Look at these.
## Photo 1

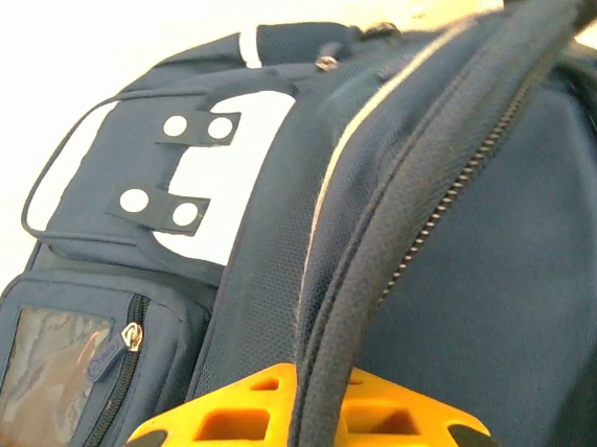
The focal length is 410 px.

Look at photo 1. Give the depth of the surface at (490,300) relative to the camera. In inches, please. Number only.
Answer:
6.1
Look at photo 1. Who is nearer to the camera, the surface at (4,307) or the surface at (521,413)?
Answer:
surface at (521,413)
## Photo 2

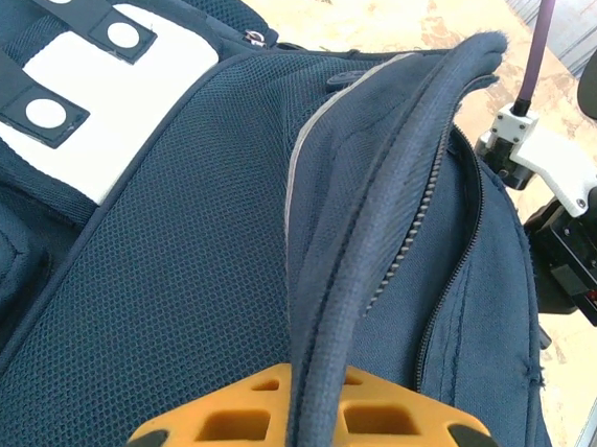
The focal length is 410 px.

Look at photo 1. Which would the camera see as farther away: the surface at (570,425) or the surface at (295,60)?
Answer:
surface at (295,60)
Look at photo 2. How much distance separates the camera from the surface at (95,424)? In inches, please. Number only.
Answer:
4.6
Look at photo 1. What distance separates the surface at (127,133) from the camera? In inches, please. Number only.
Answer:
10.7
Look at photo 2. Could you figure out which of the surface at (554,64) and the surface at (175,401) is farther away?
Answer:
surface at (554,64)
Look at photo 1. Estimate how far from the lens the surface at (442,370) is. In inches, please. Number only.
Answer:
5.9
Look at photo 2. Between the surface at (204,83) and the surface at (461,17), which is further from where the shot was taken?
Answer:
surface at (461,17)
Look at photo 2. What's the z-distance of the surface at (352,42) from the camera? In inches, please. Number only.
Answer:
15.7
